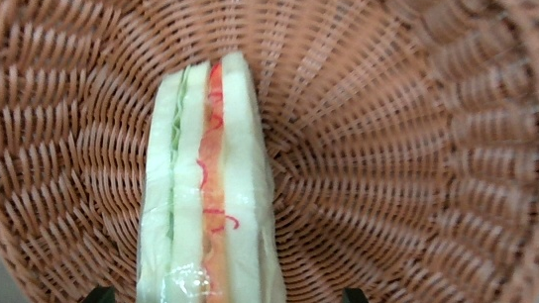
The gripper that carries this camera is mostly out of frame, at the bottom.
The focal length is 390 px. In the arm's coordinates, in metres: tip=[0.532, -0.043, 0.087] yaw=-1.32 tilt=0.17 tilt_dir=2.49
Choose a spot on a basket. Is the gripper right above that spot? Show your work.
Basket: pixel (408, 53)
Spot straight below the gripper: (231, 293)
Offset right in the image: about 0.079 m
Offset up in the image: about 0.098 m
Image right, in the arm's axes = (cos(yaw), sin(yaw)) = (cos(-1.32), sin(-1.32)) = (0.248, -0.969)
Image up, in the arm's axes = (-sin(yaw), cos(yaw)) = (0.969, 0.248)
Move = offset right * image right + offset up * image up = 0.079 * (0.248, -0.969) + 0.098 * (0.969, 0.248) = (0.115, -0.052) m
New position = tip + move = (0.532, -0.043) + (0.115, -0.052) = (0.647, -0.095) m
Distance to move = sqrt(0.115^2 + (-0.052)^2) = 0.126 m
Lined up (within 0.02 m)? 0.126 >= 0.02, so no
